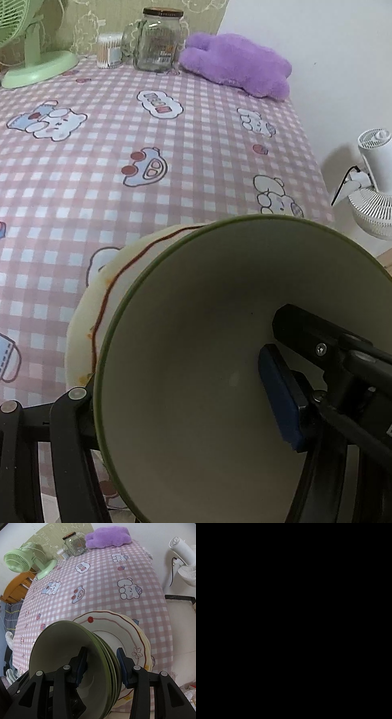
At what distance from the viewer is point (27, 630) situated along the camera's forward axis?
336 millimetres

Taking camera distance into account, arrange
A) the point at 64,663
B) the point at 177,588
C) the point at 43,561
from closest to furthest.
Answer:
the point at 64,663 → the point at 43,561 → the point at 177,588

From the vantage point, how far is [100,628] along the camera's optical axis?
0.603 feet

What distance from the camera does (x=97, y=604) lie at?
25.2 centimetres

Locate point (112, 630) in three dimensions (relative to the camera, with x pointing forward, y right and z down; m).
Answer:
(0.171, 0.028, 0.017)

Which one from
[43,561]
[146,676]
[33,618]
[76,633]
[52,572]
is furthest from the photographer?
[43,561]

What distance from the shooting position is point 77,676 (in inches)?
2.71

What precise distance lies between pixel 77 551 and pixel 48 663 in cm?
49.6

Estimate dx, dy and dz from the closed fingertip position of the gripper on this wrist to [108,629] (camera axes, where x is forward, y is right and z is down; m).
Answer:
(0.050, 0.014, -0.028)

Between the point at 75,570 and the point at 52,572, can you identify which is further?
the point at 52,572

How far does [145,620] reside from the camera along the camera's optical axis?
19.5 centimetres

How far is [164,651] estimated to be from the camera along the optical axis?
157mm

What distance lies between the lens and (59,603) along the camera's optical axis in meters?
0.307

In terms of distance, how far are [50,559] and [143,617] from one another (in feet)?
2.293

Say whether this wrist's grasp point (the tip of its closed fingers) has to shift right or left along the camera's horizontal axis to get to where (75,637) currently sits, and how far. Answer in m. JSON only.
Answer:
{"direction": "left", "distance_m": 0.033}

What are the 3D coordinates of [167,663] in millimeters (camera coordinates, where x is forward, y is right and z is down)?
(145, 153, 91)

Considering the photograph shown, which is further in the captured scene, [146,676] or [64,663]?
[64,663]

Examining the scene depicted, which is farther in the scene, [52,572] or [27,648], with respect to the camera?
[52,572]

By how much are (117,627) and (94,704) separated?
0.435 ft

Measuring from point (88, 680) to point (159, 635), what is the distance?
0.565ft

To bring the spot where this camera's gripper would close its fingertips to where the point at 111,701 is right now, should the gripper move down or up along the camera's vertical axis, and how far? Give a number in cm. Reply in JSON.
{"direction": "down", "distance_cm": 2.2}

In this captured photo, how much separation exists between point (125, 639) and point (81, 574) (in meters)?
0.292

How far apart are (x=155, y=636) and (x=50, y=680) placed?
205 mm

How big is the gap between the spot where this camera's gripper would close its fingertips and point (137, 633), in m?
0.064

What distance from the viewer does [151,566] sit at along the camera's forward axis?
242mm

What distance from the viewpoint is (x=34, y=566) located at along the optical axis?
52.9 centimetres

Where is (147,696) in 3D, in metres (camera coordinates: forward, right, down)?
(0.041, 0.033, 0.050)
